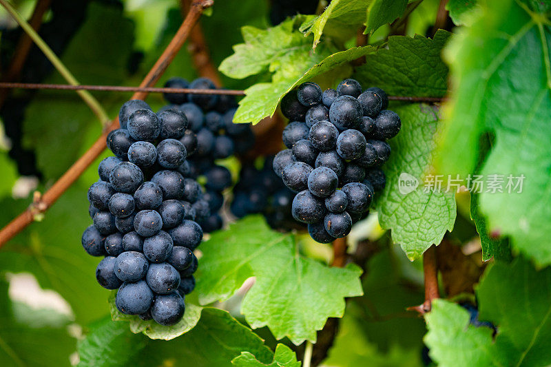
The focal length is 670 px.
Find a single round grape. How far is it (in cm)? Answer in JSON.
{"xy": [133, 298], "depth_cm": 26.4}
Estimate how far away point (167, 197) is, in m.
0.277
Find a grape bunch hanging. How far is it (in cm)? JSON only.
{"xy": [146, 213], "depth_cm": 26.7}
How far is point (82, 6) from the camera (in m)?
0.397
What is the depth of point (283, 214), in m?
0.341
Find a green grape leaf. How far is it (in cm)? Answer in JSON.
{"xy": [275, 281], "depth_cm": 31.3}
